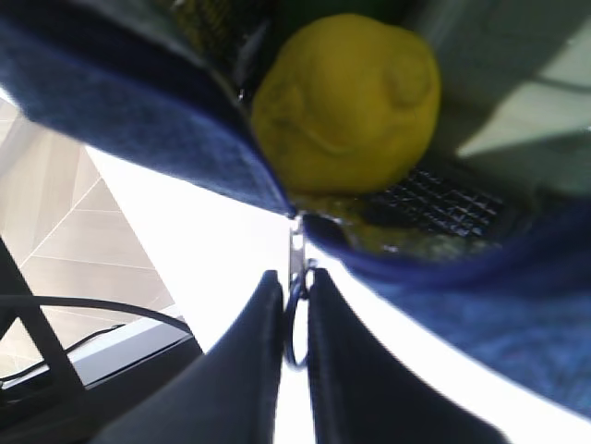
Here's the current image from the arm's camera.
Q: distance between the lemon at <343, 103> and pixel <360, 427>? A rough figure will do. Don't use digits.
nine centimetres
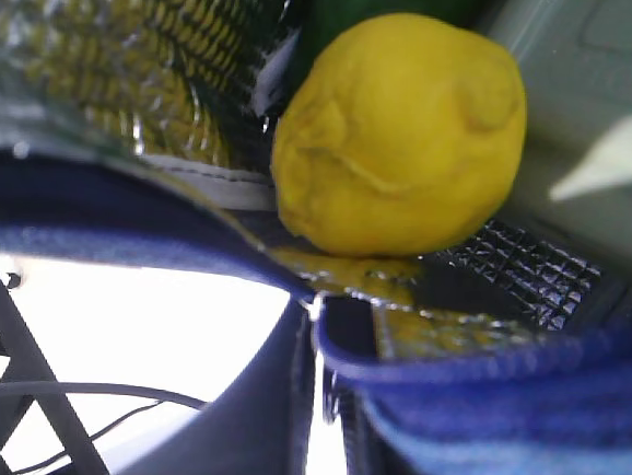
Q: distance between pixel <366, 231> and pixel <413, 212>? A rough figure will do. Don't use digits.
one centimetre
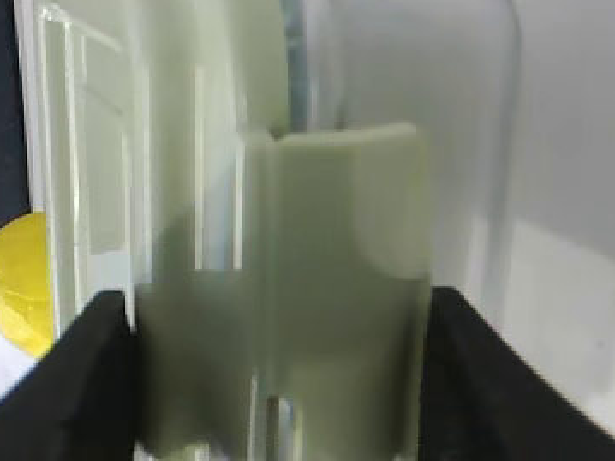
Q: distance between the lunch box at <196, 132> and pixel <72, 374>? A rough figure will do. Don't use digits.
three centimetres
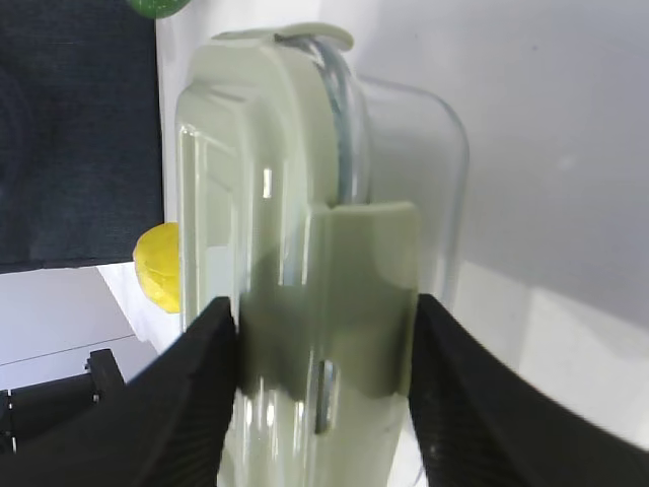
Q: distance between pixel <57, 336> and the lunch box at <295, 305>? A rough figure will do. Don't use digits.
one hundred thirty-seven centimetres
